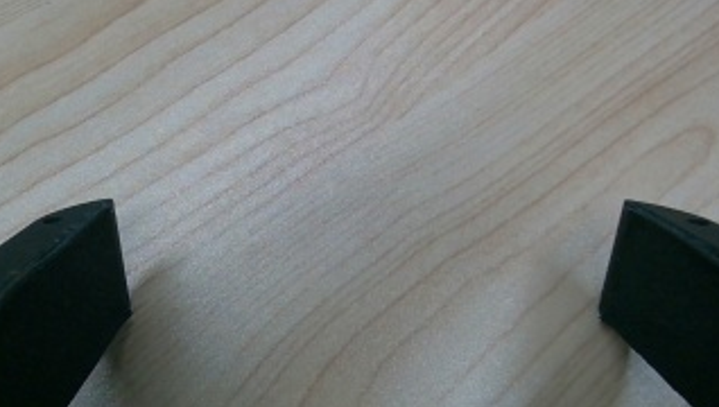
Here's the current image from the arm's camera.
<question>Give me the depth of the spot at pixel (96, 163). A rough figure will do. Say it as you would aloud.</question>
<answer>one hundred three millimetres</answer>
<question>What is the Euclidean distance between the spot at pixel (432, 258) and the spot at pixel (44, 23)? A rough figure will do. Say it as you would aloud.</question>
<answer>one hundred twelve millimetres</answer>
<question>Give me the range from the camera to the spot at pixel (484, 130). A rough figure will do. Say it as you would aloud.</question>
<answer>one hundred fourteen millimetres</answer>
